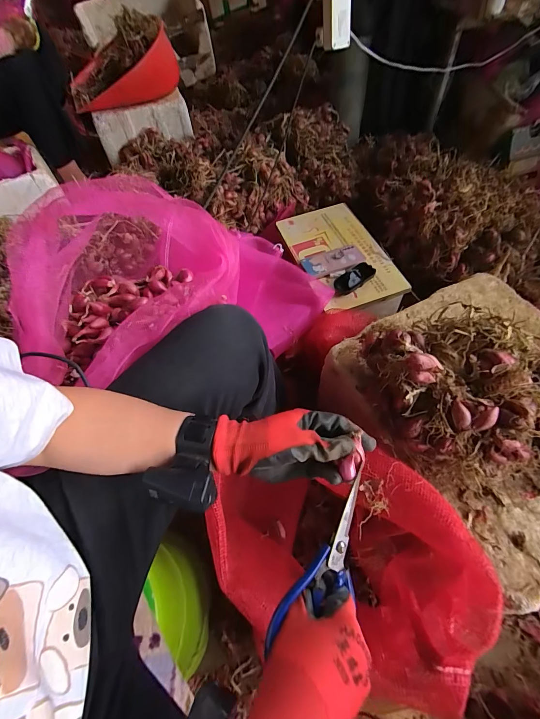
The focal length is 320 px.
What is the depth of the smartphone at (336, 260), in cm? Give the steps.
Opposite edges: (302, 269), (363, 254)
Physical size across the view: about 16.7 cm
Apparent size = sqrt((363 - 302)^2 + (269 - 254)^2) = 63 px
Depth = focal length * physical size / apparent size = 320 * 16.7 / 63 = 84.8 cm
